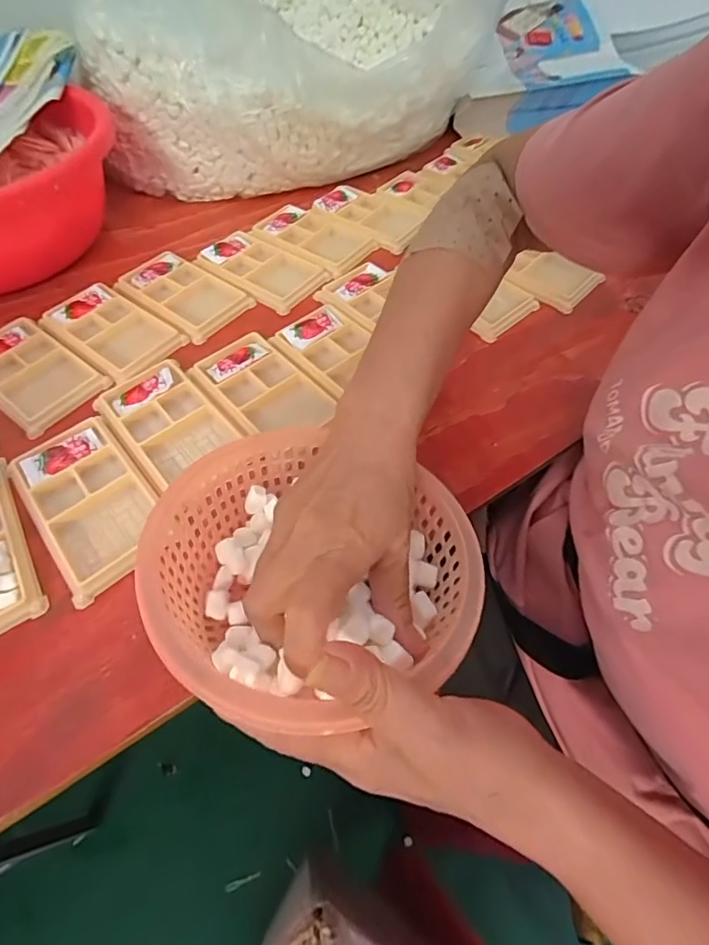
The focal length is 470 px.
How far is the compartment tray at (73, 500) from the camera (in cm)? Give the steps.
Edge pixels: (57, 435), (127, 575)
Physical size ≈ 11.4 cm
Size in pixels = sqrt((127 - 57)^2 + (575 - 435)^2) = 157 px
Distance from the camera = focal length * physical size / size in pixels = 470 * 11.4 / 157 = 34.1 cm
